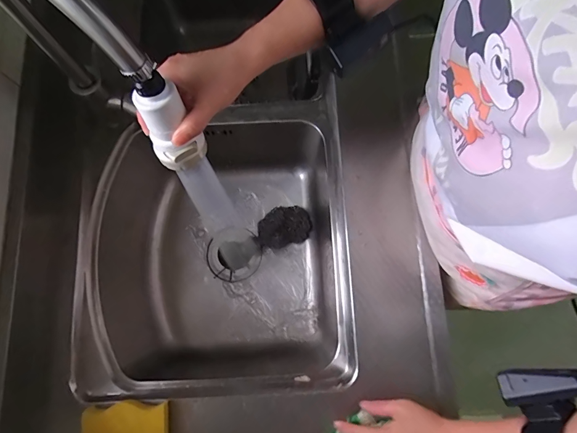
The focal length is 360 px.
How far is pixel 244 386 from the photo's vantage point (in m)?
0.508

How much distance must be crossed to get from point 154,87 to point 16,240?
33.6 cm

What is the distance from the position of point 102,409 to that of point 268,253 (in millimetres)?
374

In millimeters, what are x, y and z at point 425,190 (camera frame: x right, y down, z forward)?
(169, -32, 448)

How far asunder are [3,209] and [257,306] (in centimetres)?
43.7

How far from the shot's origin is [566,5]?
191 millimetres

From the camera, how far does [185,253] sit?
761mm

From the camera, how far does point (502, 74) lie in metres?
0.236

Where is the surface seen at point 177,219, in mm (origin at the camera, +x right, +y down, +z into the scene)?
(-230, 6, 752)

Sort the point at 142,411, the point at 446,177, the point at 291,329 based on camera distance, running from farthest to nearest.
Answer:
the point at 291,329 > the point at 142,411 > the point at 446,177

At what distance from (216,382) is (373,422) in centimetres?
22.0

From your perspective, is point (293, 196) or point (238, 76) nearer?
point (238, 76)

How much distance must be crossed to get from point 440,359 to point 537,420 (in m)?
0.157

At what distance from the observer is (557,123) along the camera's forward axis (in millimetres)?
203

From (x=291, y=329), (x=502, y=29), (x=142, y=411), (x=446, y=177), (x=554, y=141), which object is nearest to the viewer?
(x=554, y=141)

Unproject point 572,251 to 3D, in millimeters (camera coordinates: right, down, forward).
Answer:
(175, 22, 223)

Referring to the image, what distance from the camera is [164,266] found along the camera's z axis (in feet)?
2.439

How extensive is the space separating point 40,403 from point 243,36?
717mm

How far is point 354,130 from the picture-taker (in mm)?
752

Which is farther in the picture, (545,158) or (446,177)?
(446,177)

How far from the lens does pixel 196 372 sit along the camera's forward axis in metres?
0.598

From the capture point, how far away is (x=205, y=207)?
2.366ft
